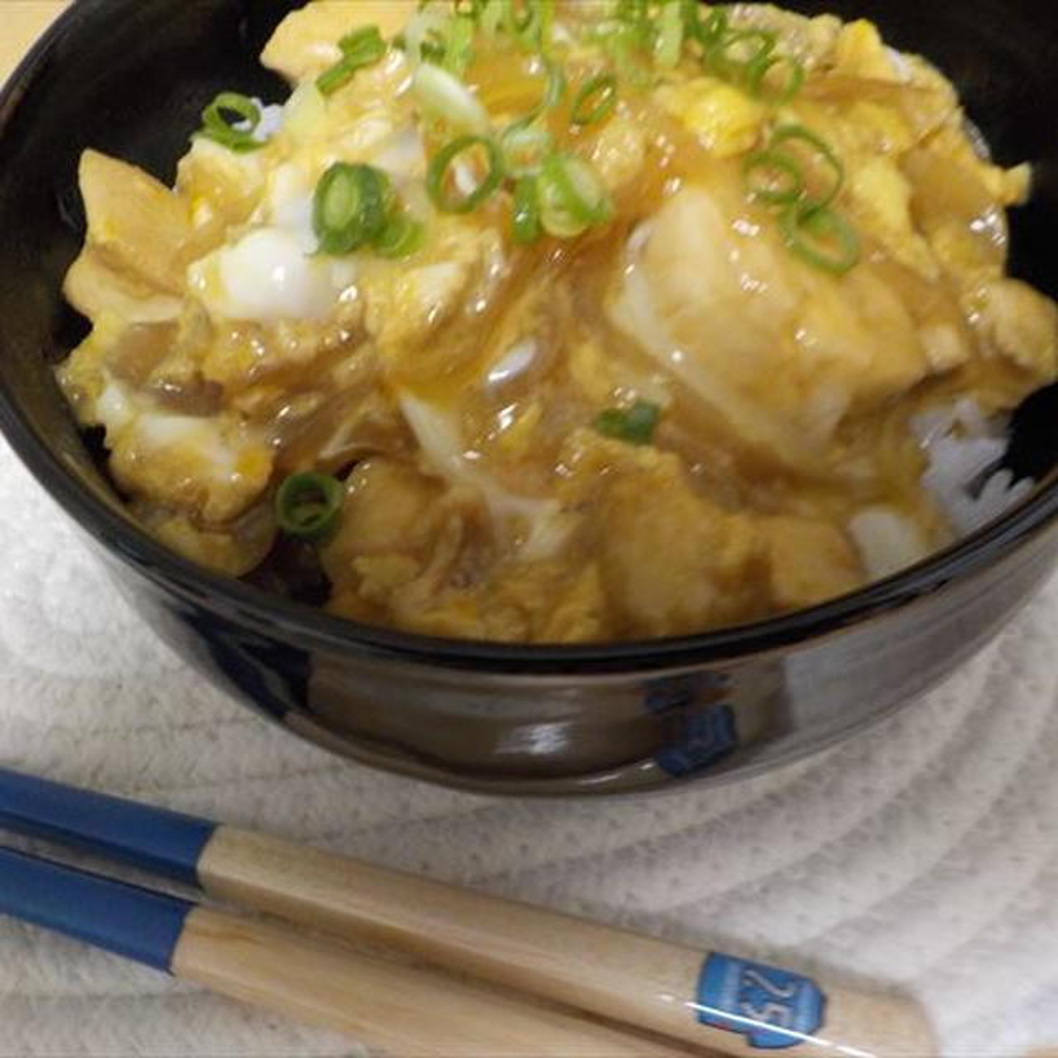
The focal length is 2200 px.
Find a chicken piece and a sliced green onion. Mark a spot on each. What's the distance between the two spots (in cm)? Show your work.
Chicken piece: at (762, 328), depth ≈ 29.3 cm
Sliced green onion: at (349, 207), depth ≈ 29.9 cm
Offset across the image ≈ 5.8 cm
Depth offset = 29.9 - 29.3 = 0.6 cm
Distance = √(offset across the image² + depth offset²) = √(5.8² + 0.6²) = 5.8 cm
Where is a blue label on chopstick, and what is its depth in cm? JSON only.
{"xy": [759, 1002], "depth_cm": 28.0}
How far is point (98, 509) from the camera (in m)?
0.266
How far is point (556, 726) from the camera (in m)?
0.262
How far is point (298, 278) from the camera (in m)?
0.302
